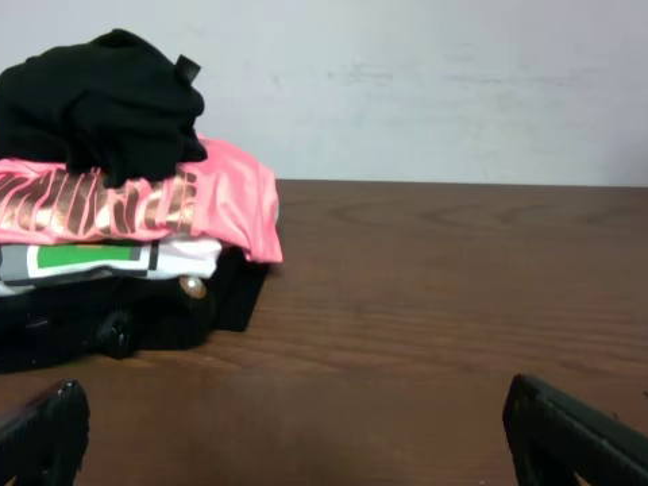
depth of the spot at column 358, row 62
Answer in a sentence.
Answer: The depth is 54.7 cm.
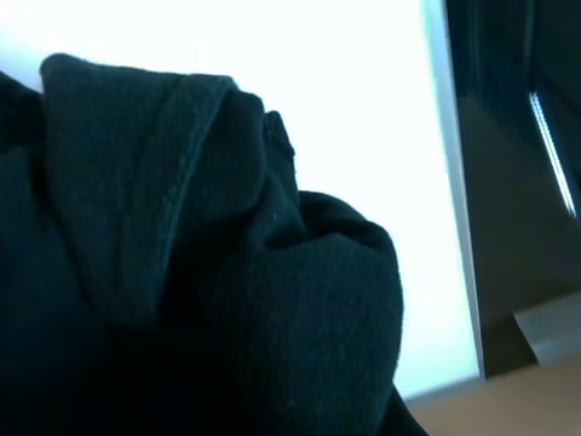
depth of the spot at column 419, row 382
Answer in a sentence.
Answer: The depth is 87.5 cm.
